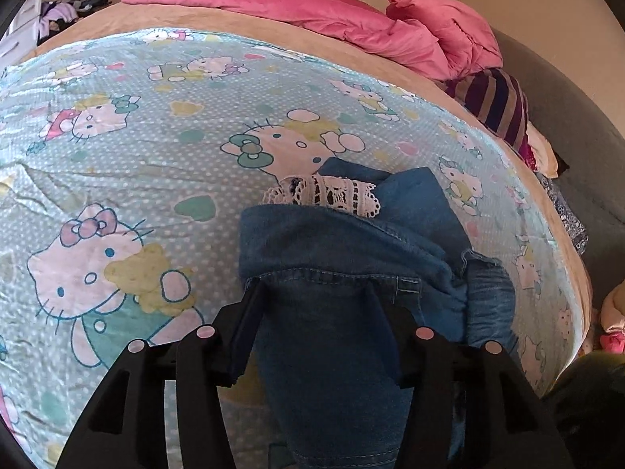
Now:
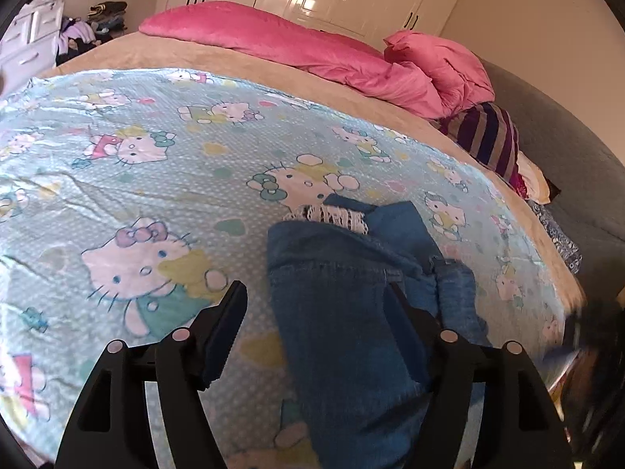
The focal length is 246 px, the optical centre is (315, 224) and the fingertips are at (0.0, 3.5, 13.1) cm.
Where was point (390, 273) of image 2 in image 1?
[405, 281]
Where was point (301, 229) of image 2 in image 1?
[286, 216]
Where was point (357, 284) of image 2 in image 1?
[359, 297]
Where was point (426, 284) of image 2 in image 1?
[453, 298]
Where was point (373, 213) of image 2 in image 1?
[385, 183]
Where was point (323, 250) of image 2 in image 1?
[315, 248]
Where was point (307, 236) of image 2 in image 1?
[293, 227]
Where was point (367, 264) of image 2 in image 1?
[375, 267]
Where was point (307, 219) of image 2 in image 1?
[294, 200]
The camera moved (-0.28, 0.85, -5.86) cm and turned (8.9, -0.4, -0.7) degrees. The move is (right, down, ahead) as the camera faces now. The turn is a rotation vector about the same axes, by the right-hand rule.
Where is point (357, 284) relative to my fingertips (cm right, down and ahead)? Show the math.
Match in image 1: (359, 297)
Lens distortion: small
Corrected for the turn = (359, 297) rotated by (-8.9, 0.4, 0.7) degrees = (362, 342)
Disparity in y = 342 − 284 = 58 px
Pixels from centre = 342 − 224 = 118 px
Depth = (focal length × move down − pixels from centre × move ahead) ÷ disparity = (246 × 0.85 − 118 × (-5.86)) ÷ 58 = (209.1 − (-691.48)) ÷ 58 = 900.58 ÷ 58 = 15.5 cm
Right of the camera = (x − centre x) × depth ÷ focal length = (357 − 315) × 15.5 ÷ 246 = 2.6 cm
Down from the camera = (y − centre y) × depth ÷ focal length = (284 − 224) × 15.5 ÷ 246 = 3.8 cm
Offset = (right, down, depth) − fingertips = (2.6, 3.8, 15.5) − (0.0, 3.5, 13.1) = (2.6, 0.3, 2.4) cm
Is that point where the fingertips would close? no
